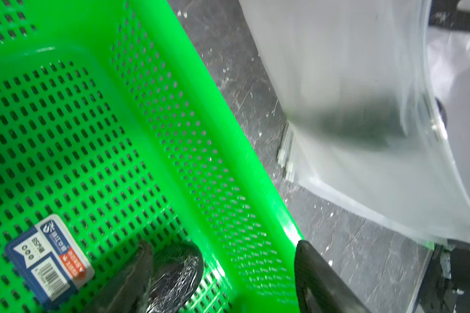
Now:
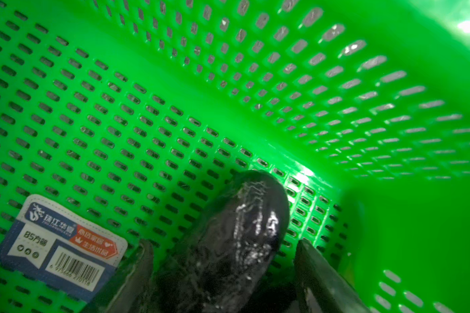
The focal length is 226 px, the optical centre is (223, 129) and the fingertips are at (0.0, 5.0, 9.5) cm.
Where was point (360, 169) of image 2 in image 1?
[250, 282]
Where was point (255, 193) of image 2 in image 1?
[192, 264]
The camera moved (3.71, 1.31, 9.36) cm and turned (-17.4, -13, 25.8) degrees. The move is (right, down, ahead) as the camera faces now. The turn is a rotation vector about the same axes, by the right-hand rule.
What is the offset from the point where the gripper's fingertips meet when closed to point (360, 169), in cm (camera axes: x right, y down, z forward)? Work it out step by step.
In image 1: (250, 282)
Lens distortion: small, but non-square pixels can throw off triangulation
Estimated depth ≈ 12.7 cm
Right of the camera = (x - centre x) × depth / focal length = (360 - 223) × 12.7 / 226 = 7.7 cm
Down from the camera = (y - centre y) × depth / focal length = (169 - 129) × 12.7 / 226 = 2.2 cm
Offset = (right, down, depth) - fingertips = (7.7, 2.2, 12.7) - (0.0, 5.0, 9.5) = (7.7, -2.8, 3.2) cm
Would closing now pinch that exact spot? no
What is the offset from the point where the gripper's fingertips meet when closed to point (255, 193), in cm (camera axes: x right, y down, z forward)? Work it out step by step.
In image 1: (192, 264)
Lens distortion: small, but non-square pixels can throw off triangulation
Estimated depth ≈ 10.2 cm
Right of the camera ≈ 1.4 cm
Down from the camera ≈ 2.7 cm
Offset = (right, down, depth) - fingertips = (1.4, 2.7, 10.2) - (0.0, 5.0, 9.5) = (1.4, -2.3, 0.7) cm
Would closing now pinch that exact spot? no
